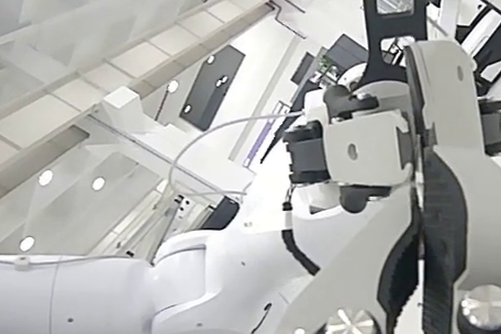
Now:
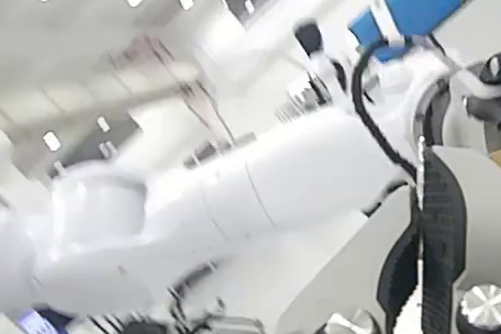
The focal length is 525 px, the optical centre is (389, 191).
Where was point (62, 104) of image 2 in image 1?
[170, 51]
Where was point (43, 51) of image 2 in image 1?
[136, 5]
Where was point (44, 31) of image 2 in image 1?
out of view
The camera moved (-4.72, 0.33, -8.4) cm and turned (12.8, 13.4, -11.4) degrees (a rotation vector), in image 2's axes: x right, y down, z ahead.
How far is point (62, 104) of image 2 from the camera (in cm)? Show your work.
In image 1: (170, 51)
Lens distortion: too large to triangulate
Depth ≈ 529.7 cm
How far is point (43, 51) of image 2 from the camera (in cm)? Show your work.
In image 1: (136, 5)
Lens distortion: too large to triangulate
Depth ≈ 497.6 cm
